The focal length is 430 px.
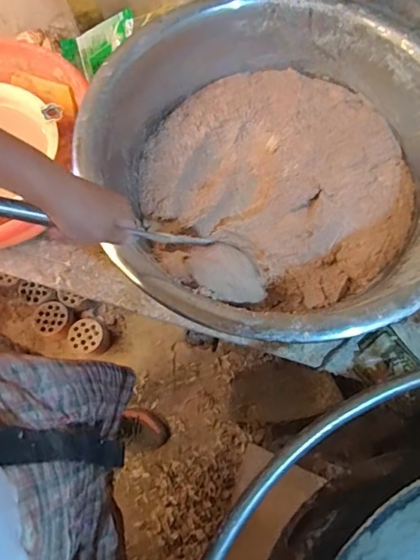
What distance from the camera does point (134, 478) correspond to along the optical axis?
126.0cm

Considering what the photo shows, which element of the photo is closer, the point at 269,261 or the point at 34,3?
the point at 269,261

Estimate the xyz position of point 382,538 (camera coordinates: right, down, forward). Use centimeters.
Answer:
(16.6, 24.3, 42.8)

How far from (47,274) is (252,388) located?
0.628 metres

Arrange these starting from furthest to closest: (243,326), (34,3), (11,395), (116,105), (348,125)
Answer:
(34,3) → (348,125) → (116,105) → (243,326) → (11,395)

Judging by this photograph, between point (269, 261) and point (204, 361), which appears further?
point (204, 361)

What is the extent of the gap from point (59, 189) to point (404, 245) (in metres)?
0.534

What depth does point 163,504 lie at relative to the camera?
4.019ft

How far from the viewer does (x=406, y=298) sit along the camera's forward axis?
0.520m

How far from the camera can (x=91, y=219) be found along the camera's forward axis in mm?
440

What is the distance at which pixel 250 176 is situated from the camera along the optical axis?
0.792m

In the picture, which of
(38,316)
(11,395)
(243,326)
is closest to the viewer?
(11,395)

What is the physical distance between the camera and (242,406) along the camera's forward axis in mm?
1152

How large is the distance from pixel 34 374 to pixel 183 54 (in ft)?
1.872

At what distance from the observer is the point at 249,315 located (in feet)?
1.747

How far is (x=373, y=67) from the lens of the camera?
718 millimetres

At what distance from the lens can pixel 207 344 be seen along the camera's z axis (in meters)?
0.993

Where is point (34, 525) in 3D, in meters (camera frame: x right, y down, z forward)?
(-0.137, 0.193, 0.387)

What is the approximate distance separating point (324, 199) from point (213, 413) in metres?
0.783

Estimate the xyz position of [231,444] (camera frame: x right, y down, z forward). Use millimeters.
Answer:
(64, 444, 1250)

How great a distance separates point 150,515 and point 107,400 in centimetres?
67.4

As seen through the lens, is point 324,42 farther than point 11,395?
Yes

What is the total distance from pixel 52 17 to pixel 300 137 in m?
0.639
